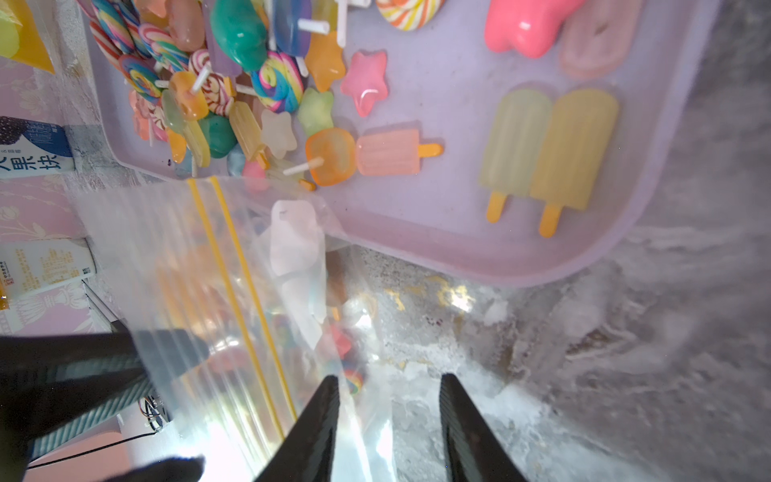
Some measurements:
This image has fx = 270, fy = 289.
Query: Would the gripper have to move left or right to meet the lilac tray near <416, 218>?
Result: Right, I think.
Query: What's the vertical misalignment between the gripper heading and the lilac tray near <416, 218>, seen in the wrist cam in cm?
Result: You need 4.7 cm up.
